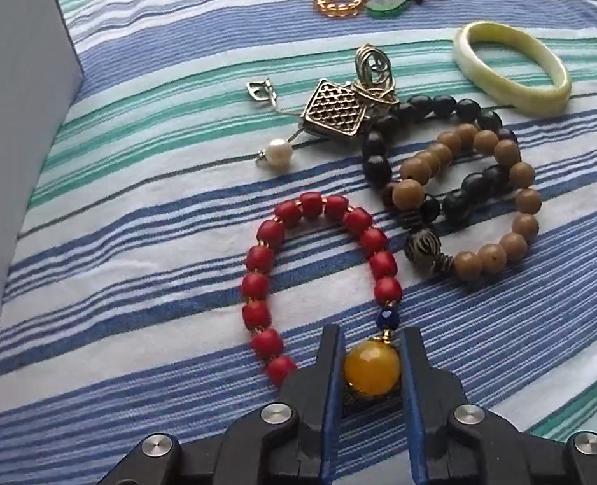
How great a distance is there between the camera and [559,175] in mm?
156

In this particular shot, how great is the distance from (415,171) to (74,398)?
0.15 meters

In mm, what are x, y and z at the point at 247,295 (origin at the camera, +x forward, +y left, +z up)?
(130, 17, -17)

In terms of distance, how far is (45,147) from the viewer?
0.16m

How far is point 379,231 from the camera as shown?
13.6 centimetres

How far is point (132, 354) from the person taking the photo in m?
0.12

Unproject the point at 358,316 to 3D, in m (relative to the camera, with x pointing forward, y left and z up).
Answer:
(0.129, -0.020, -0.025)

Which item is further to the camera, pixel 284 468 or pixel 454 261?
pixel 454 261

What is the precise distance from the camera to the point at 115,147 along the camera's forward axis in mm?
164

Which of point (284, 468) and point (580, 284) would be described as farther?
point (580, 284)

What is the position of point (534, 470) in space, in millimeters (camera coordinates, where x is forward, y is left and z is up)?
(56, -44, -45)

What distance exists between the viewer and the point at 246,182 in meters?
0.15

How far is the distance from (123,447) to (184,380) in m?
0.03

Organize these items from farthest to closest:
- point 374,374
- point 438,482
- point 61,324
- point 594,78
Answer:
1. point 594,78
2. point 61,324
3. point 374,374
4. point 438,482

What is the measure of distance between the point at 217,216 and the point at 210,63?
9.6cm

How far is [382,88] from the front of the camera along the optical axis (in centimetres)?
16.6

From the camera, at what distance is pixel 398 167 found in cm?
15.7

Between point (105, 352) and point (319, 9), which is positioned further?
point (319, 9)

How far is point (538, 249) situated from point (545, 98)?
0.304ft

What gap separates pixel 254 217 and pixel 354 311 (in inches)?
2.00

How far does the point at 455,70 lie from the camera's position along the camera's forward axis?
189 mm

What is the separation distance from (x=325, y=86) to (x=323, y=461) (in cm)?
14.3

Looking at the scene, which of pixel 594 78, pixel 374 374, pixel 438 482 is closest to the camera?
pixel 438 482
